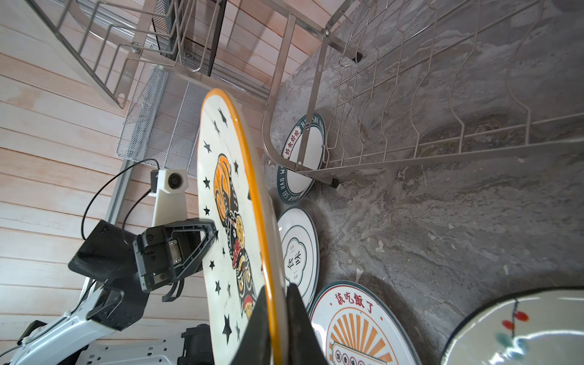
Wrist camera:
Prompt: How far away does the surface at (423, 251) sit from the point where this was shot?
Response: Its depth is about 21.1 cm.

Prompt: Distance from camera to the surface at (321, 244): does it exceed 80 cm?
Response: no

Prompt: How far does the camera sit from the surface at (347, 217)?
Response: Roughly 32.0 cm.

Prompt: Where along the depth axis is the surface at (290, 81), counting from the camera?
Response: Looks like 73.0 cm.

